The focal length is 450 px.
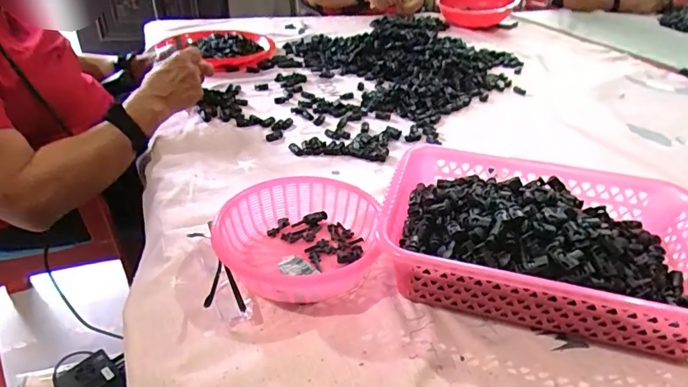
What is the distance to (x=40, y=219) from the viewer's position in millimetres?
584

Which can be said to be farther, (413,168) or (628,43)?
(628,43)

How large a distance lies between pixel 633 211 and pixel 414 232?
264mm

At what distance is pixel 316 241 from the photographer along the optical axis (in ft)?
1.614

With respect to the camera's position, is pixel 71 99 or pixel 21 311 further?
pixel 21 311

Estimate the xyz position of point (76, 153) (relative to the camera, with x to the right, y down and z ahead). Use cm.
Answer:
(-34.9, -5.2, 59.4)

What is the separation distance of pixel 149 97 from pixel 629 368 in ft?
2.119

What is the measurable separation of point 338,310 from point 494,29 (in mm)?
1217

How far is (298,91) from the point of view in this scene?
86.8cm

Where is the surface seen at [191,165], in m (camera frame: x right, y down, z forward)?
(-0.206, -0.038, 0.614)

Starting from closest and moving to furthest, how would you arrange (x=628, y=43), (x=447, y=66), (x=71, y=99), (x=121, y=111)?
(x=121, y=111), (x=71, y=99), (x=447, y=66), (x=628, y=43)

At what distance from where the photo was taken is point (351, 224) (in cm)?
51.1

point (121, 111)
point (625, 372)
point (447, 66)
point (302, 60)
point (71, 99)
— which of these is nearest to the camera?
point (625, 372)

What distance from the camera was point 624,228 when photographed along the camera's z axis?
48.7 cm

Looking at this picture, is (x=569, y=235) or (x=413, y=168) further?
(x=413, y=168)

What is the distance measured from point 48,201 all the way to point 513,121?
73.7 centimetres

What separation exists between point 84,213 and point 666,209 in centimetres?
77.2

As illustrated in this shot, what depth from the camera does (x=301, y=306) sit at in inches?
16.52

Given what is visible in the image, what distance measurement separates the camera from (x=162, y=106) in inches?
26.15

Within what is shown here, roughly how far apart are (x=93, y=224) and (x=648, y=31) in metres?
1.644

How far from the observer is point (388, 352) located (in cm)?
37.9

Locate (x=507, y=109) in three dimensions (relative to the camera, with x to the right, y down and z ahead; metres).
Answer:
(0.312, -0.161, 0.866)

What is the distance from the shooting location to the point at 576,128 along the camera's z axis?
80.6cm
